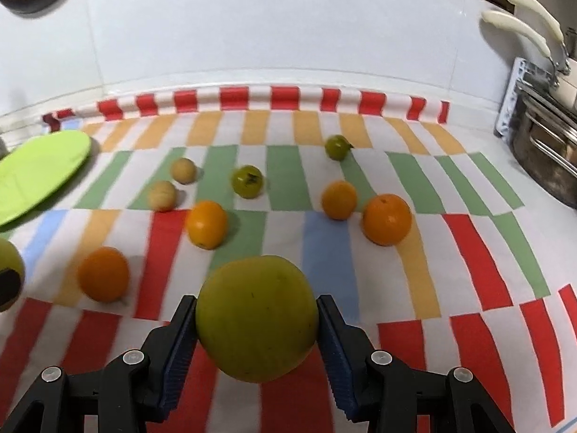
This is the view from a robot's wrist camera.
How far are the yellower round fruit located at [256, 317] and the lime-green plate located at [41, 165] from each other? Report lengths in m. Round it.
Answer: 0.41 metres
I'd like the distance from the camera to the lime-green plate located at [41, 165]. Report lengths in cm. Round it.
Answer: 33 centimetres
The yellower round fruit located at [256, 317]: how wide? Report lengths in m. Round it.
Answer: 0.04 metres
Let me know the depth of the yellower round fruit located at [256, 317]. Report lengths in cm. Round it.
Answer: 9 centimetres
